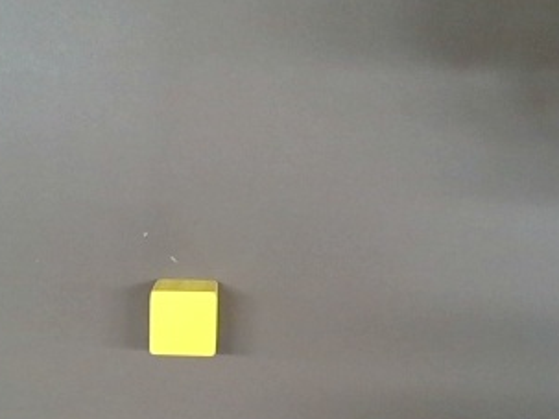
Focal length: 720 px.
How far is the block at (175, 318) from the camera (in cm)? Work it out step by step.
True span ≈ 5.2 cm
Endpoints: (148, 318), (218, 318)
Apparent span = 218 - 148 = 70 px
Distance from the camera = focal length · true span / apparent span = 720 · 5.2 / 70 = 53.5 cm
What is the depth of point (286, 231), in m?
0.570
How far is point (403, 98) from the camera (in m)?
0.551
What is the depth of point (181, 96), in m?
0.555
